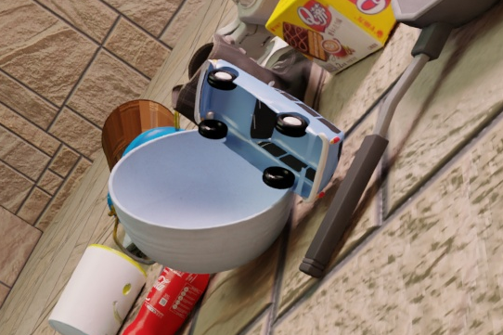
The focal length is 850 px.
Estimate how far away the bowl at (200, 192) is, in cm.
68.5
